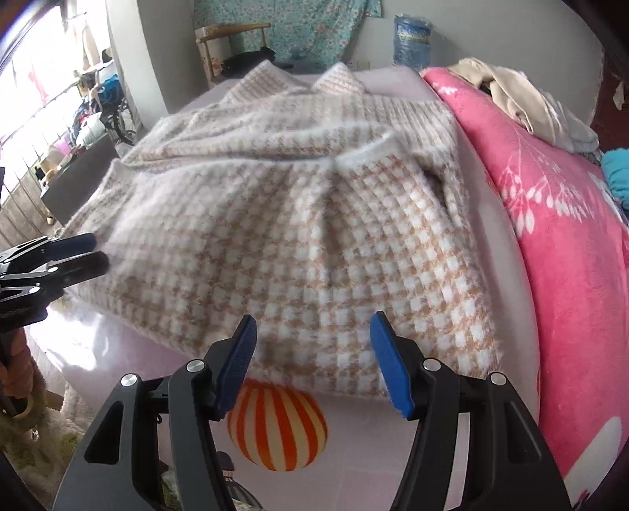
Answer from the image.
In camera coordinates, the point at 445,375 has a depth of 66 mm.
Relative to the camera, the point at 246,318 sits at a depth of 109 mm.
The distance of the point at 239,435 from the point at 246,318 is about 80 mm.
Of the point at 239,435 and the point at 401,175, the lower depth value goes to the point at 239,435.
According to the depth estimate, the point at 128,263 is 149 mm from the camera.
